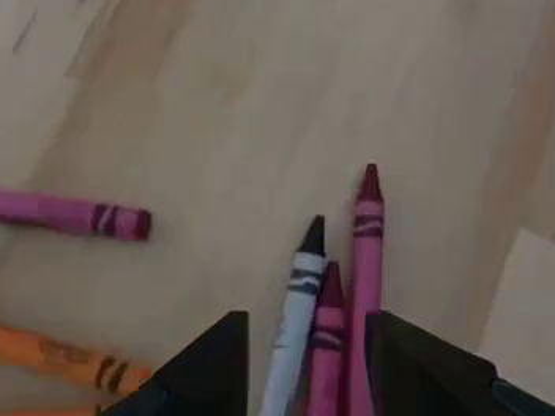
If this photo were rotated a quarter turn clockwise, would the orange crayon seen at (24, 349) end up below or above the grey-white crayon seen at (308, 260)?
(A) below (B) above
(B) above

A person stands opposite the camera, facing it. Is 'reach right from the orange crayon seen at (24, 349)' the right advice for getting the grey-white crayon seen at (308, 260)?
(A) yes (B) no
(B) no

